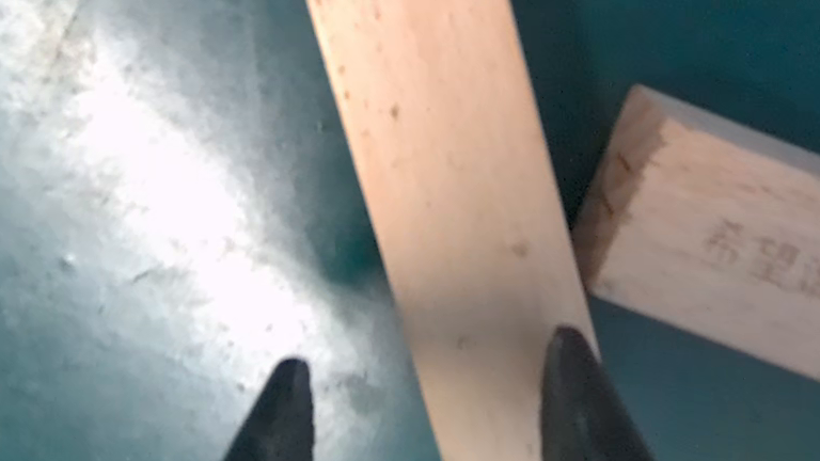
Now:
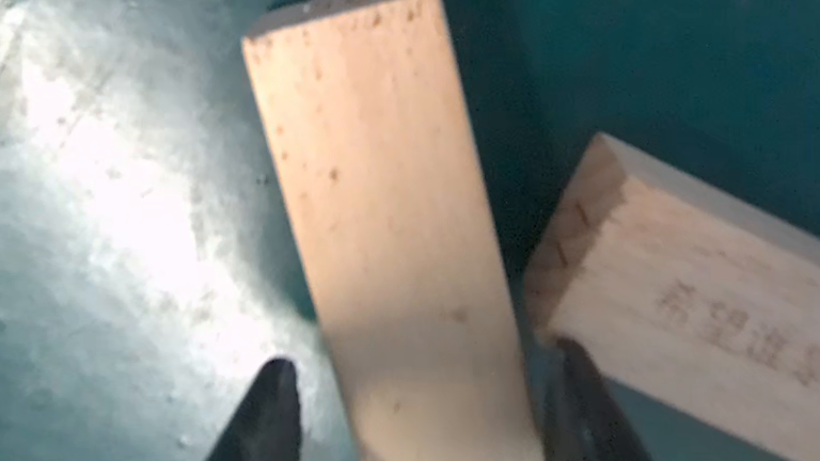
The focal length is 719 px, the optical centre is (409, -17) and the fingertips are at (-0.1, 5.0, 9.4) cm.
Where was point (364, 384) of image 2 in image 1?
[426, 320]
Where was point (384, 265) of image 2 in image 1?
[446, 199]
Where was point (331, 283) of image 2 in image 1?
[394, 218]
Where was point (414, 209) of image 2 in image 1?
[473, 145]
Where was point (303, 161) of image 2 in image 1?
[364, 100]
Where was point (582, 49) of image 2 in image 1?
out of view
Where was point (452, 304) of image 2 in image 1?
[512, 238]
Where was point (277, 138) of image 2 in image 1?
[338, 77]
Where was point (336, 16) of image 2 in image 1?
out of view
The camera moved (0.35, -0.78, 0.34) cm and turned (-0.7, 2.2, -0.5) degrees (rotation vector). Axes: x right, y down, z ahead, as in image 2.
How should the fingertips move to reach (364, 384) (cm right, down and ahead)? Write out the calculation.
Match in image 1: (426, 320)
Lens distortion: small
With the camera's turn undone = (426, 320) rotated by (0.7, -2.2, 0.5) degrees = (395, 309)
Disparity in y = 309 - 384 = -75 px
Pixels from centre = 309 - (-17) = 326 px
Depth = (focal length * move down - pixels from centre * move ahead) / disparity = (719 * (-0.78) - 326 * 0.34) / (-75) = (-560.82 - 110.84) / (-75) = -671.66 / (-75) = 9.0 cm
Right of the camera: about -0.6 cm
Down from the camera: about 4.7 cm
From the fingertips = (right, down, depth) - fingertips = (-0.6, 4.7, 9.0) - (-0.1, 5.0, 9.4) = (-0.5, -0.3, -0.4) cm
Would closing now pinch that exact spot? yes
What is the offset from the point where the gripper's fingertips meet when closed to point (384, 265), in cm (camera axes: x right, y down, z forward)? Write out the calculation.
Match in image 1: (446, 199)
Lens distortion: small
With the camera's turn undone = (446, 199) rotated by (0.7, -2.2, 0.5) degrees = (416, 189)
Disparity in y = 189 - 265 = -76 px
Pixels from centre = 189 - (-17) = 206 px
Depth = (focal length * move down - pixels from centre * move ahead) / disparity = (719 * (-0.78) - 206 * 0.34) / (-76) = (-560.82 - 70.04) / (-76) = -630.86 / (-76) = 8.3 cm
Right of the camera: about -0.3 cm
Down from the camera: about 3.0 cm
From the fingertips = (right, down, depth) - fingertips = (-0.3, 3.0, 8.3) - (-0.1, 5.0, 9.4) = (-0.2, -2.0, -1.1) cm
Would closing now pinch that exact spot? no
